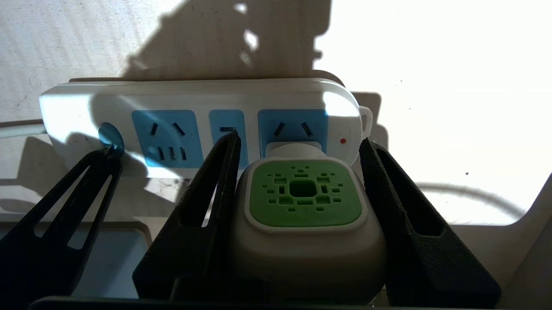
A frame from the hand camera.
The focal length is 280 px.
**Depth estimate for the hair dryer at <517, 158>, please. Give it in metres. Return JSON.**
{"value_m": null}

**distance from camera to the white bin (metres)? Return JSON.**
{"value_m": null}

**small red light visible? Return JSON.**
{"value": true}

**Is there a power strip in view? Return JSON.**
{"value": true}

